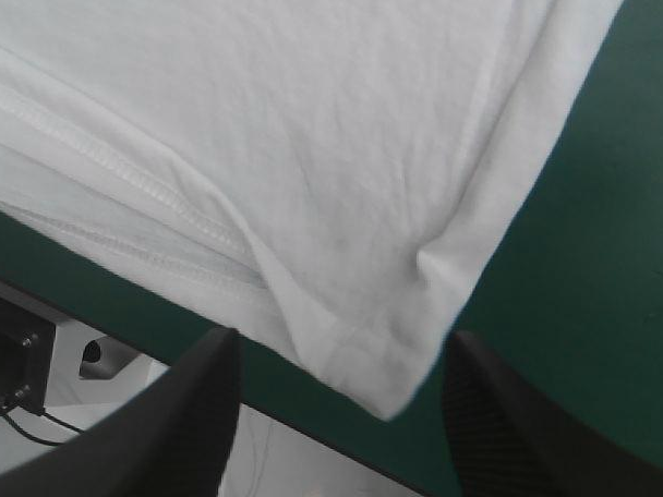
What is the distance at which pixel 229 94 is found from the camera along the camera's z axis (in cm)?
15.7

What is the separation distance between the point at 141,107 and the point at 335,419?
124 millimetres

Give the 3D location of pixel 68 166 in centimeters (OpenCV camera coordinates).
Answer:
(-8.7, -2.7, 17.9)

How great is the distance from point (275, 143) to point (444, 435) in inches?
4.49

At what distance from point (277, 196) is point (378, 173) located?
3.3 cm

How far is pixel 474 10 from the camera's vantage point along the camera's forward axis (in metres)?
0.132

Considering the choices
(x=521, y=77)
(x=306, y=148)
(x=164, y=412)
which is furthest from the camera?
(x=306, y=148)

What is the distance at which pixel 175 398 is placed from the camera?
8.9cm

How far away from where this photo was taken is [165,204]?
176 mm

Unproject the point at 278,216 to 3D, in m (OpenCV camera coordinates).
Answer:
(-0.017, -0.010, 0.170)

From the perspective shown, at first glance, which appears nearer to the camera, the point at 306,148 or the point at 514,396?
the point at 514,396

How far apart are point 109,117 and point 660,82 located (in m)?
0.153

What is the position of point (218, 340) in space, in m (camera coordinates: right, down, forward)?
(-0.023, 0.019, 0.111)

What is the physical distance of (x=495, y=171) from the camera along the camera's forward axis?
146 millimetres

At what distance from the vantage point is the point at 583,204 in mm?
143

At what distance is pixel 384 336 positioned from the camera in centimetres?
17.6

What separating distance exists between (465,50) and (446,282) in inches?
2.61

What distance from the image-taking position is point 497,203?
149mm

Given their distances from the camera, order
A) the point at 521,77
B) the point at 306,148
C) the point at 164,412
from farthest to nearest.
the point at 306,148 → the point at 521,77 → the point at 164,412

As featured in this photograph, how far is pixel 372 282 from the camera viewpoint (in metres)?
0.171

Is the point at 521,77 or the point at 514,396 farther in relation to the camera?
the point at 521,77

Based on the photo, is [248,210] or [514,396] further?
[248,210]

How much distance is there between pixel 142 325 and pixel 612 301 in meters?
0.157
